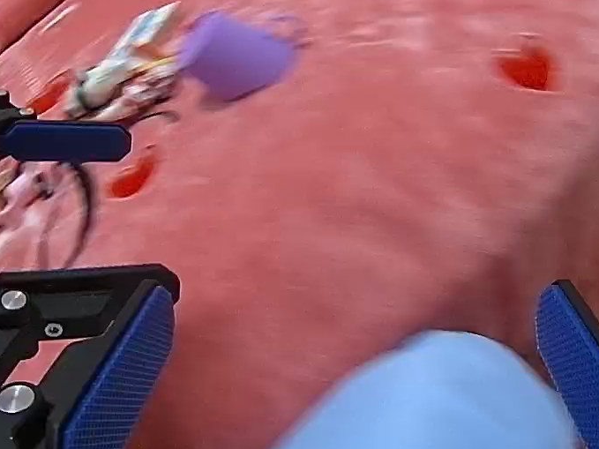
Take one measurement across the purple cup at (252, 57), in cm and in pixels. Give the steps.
Actual size: about 8.9 cm
Endpoints: (179, 53), (294, 60)
Size in the image = sqrt((294 - 179)^2 + (60 - 53)^2) = 115 px
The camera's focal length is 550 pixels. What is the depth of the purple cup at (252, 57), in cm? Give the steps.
Distance = focal length * actual size / size in the image = 550 * 8.9 / 115 = 42.6 cm
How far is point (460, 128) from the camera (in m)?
0.329
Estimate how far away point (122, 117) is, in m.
0.463
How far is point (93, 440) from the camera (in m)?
0.073
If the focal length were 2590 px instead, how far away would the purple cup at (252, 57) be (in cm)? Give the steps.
Distance = focal length * actual size / size in the image = 2590 * 8.9 / 115 = 200.4 cm
